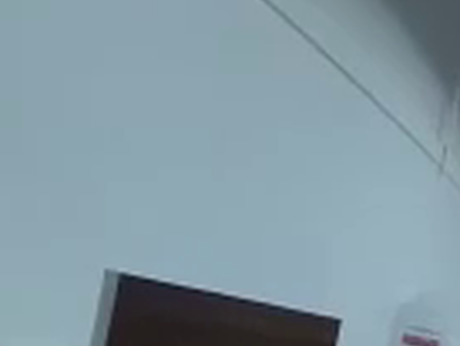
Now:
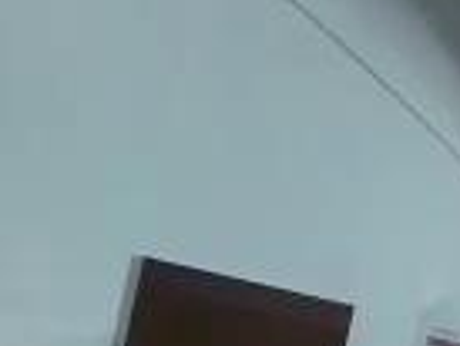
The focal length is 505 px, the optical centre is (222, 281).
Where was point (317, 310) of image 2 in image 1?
[302, 325]
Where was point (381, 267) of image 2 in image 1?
[354, 267]
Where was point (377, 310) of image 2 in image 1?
[352, 311]
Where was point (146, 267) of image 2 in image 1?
[121, 283]
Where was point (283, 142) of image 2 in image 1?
[256, 144]
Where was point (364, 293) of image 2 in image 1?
[344, 301]
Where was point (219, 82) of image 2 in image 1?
[191, 83]
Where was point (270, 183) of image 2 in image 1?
[243, 184]
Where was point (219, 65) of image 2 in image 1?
[191, 66]
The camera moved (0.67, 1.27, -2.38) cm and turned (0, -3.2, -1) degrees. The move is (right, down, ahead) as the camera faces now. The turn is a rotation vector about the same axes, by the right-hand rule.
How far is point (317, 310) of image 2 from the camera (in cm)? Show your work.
In image 1: (302, 325)
Lens distortion: small
With the camera's turn undone = (302, 325) rotated by (0, 3.2, 1) degrees = (330, 327)
Disparity in y = 327 − 310 = 17 px
Pixels from centre = 327 − 281 = 46 px
Depth = (focal length × move down − pixels from centre × move ahead) ÷ disparity = (505 × 1.27 − 46 × (-2.38)) ÷ 17 = (641.35 − (-109.48)) ÷ 17 = 750.83 ÷ 17 = 44.2 cm
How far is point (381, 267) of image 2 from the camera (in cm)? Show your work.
In image 1: (354, 267)
Lens distortion: small
With the camera's turn undone = (354, 267) rotated by (0, 3.2, 1) degrees = (385, 269)
Disparity in x = 385 − 381 = 4 px, too small to triangulate
Depth by eye ≈ 221.8 cm
